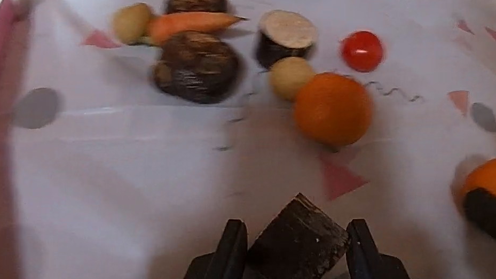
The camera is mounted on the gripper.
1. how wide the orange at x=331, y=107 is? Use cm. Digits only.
4
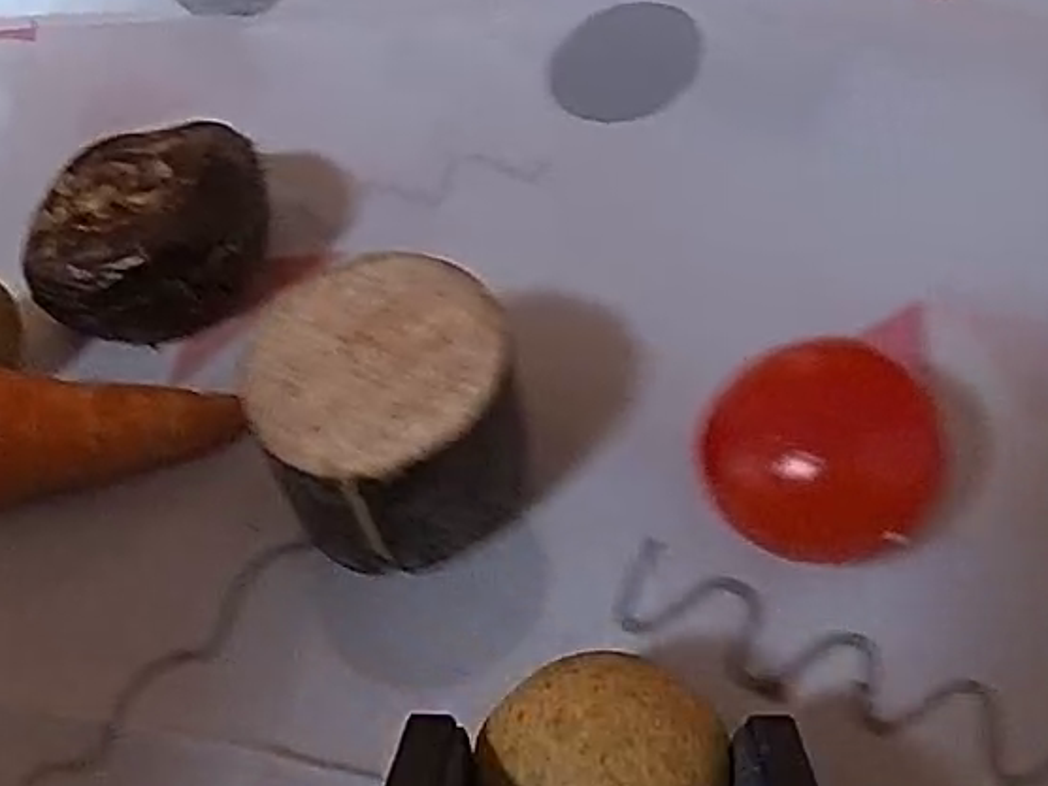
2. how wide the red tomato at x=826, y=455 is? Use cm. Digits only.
3
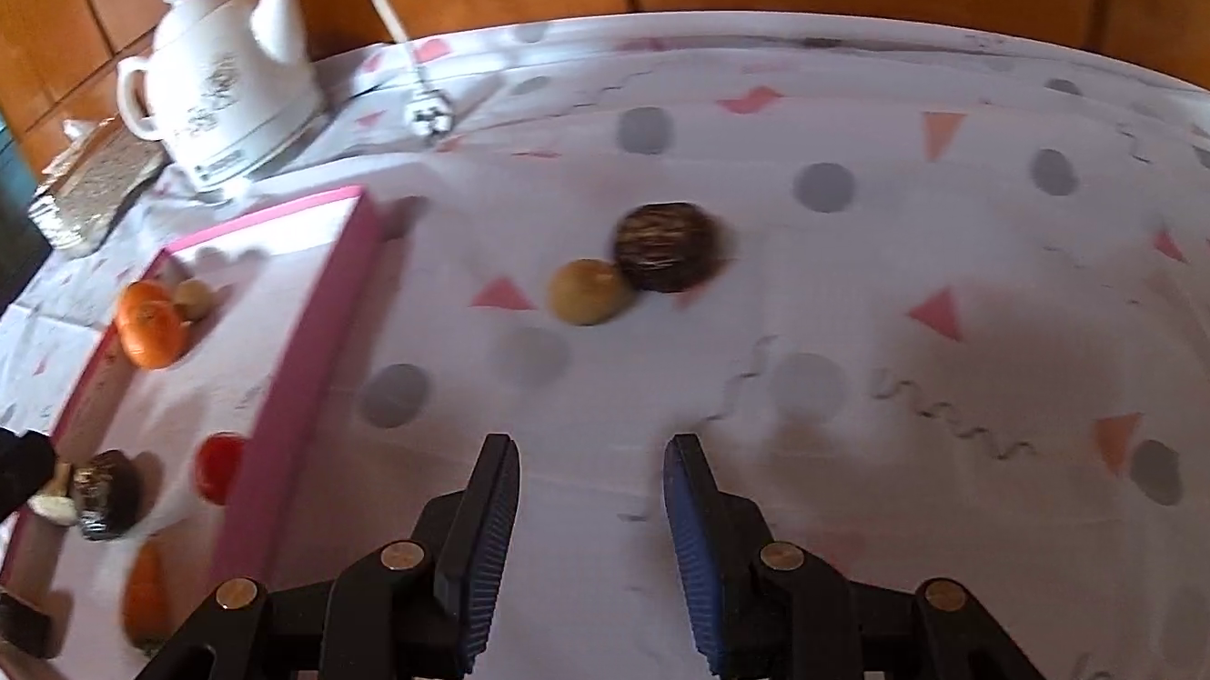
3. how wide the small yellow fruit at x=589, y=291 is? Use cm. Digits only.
3
